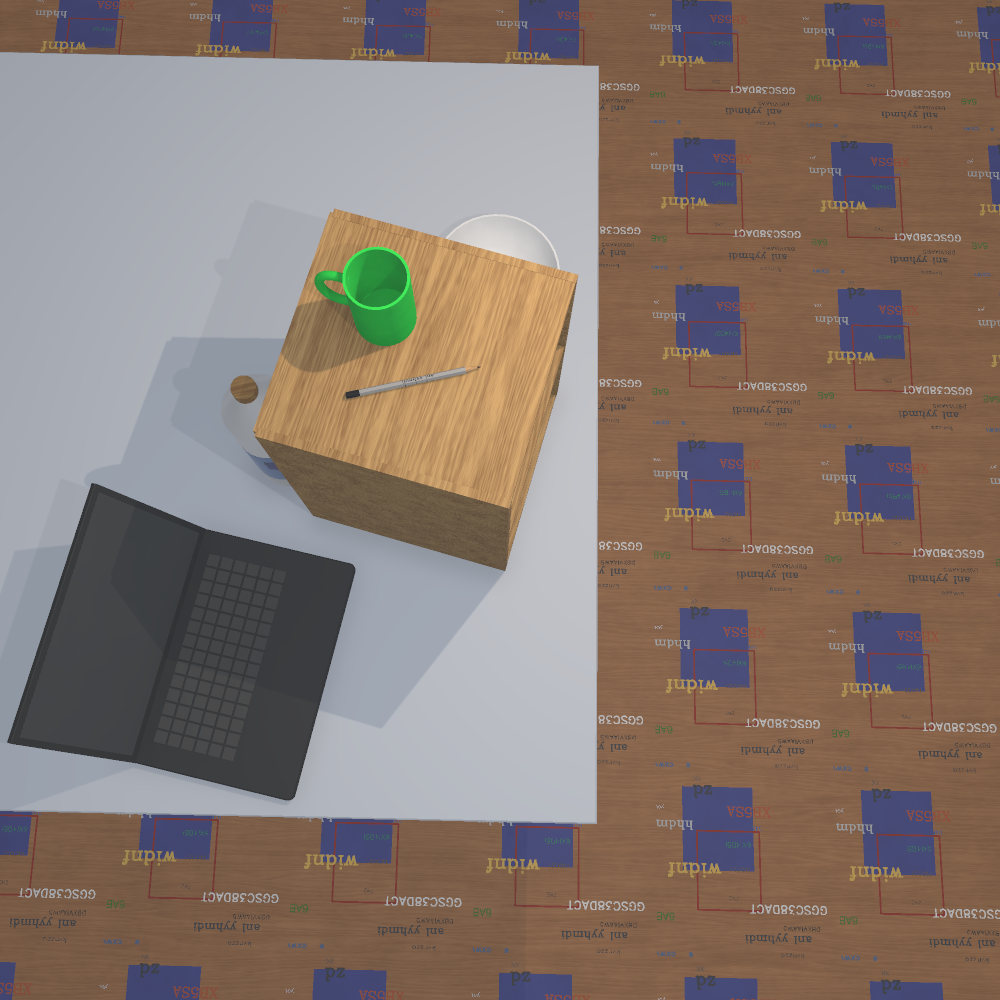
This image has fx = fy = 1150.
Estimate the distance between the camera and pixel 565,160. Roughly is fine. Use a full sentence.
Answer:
The depth at pixel 565,160 is 1.7 meters.
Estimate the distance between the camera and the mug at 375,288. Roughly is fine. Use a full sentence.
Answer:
The depth at the mug at 375,288 is 1.3 meters.
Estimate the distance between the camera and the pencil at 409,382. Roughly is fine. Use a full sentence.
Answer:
The depth at the pencil at 409,382 is 1.2 meters.
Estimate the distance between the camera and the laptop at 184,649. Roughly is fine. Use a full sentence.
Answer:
The depth at the laptop at 184,649 is 1.6 meters.
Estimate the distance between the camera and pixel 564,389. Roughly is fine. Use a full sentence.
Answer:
The depth at pixel 564,389 is 1.7 meters.
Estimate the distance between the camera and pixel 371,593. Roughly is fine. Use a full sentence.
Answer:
The depth at pixel 371,593 is 1.6 meters.
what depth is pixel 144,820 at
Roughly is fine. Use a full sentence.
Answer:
Looking through the camera, pixel 144,820 is about 2.2 meters away.
